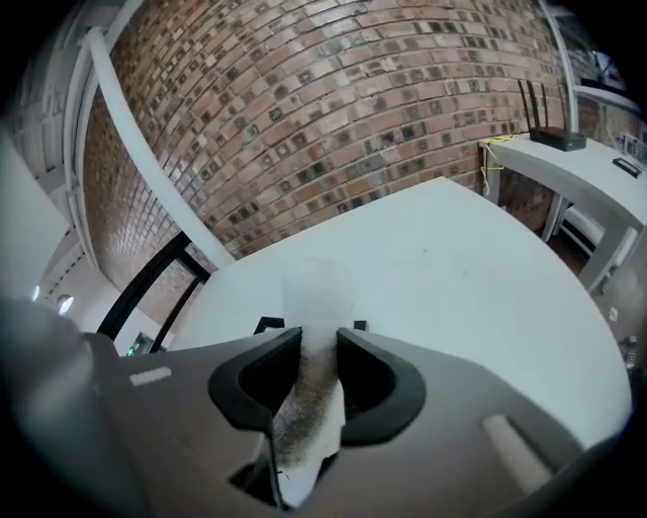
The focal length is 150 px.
(1) Distance from point (460, 244) to point (430, 344)?
A: 55.9 centimeters
B: 113.3 centimeters
C: 27.6 centimeters
D: 13.6 centimeters
Solution: D
(2) Camera-to-brick wall at pixel (335, 112) range?
A: 25.1 centimeters
B: 39.2 centimeters
Solution: B
(3) Where along the depth axis is point (430, 344), counting from the camera?
A: 6.1 centimeters
B: 10.7 centimeters
Solution: B
(4) depth of point (326, 373)
A: 5.1 centimeters
B: 9.5 centimeters
C: 17.4 centimeters
D: 32.0 centimeters
Solution: B
(5) Find the depth of point (460, 244).
A: 23.4 centimeters
B: 15.9 centimeters
Solution: B
